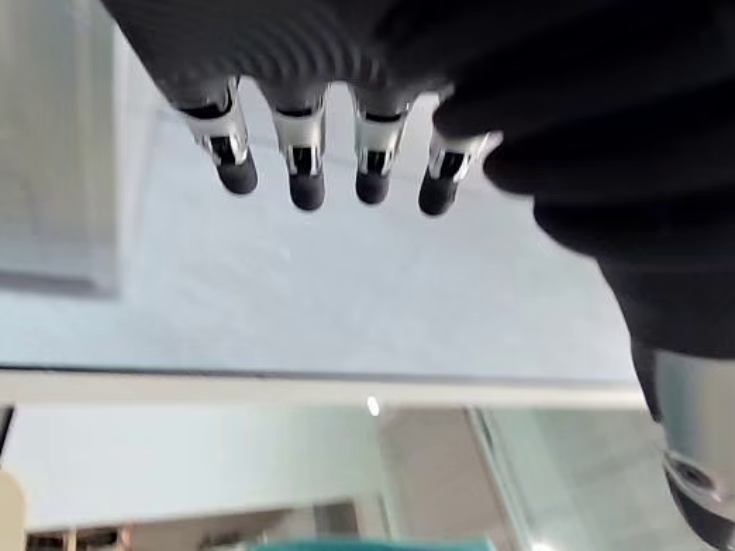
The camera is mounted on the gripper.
depth of the surface at (362, 293): 753 mm
depth of the surface at (47, 291): 542 mm
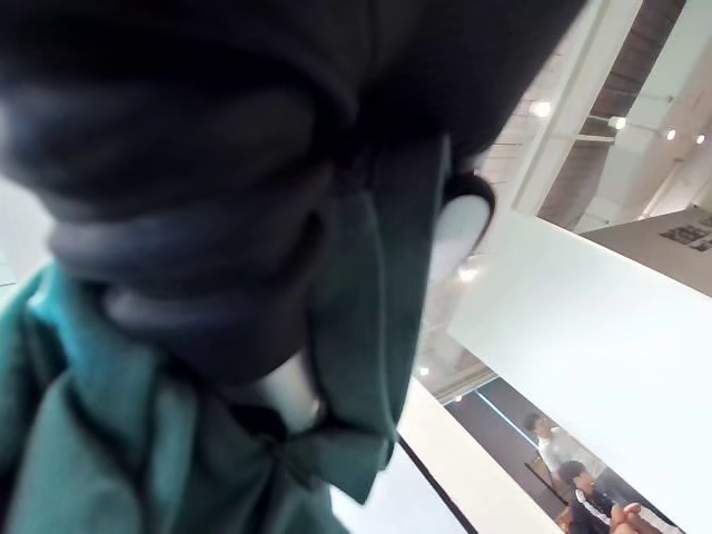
depth of the surface at (300, 239): 67 mm
depth of the surface at (215, 289): 61 mm
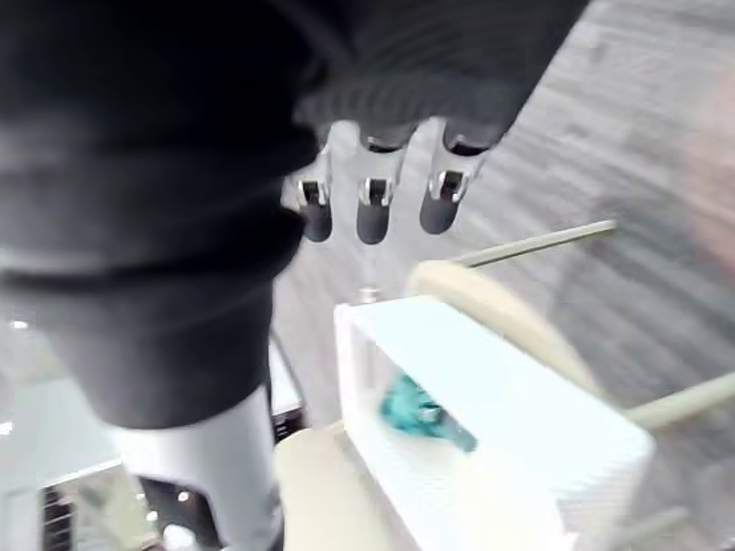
depth of the surface at (420, 298): 565 mm
depth of the surface at (713, 282): 637 mm
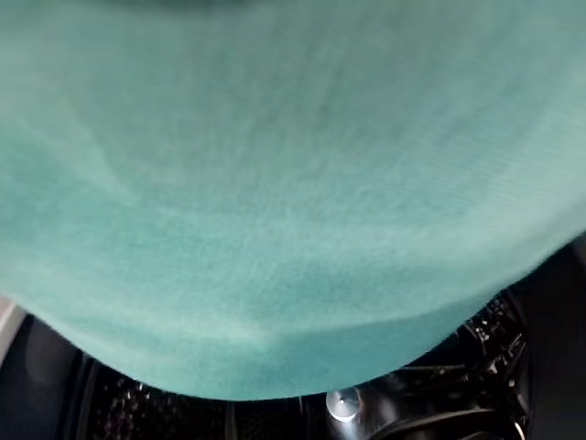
depth of the surface at (361, 33): 33 mm
depth of the surface at (375, 380): 77 mm
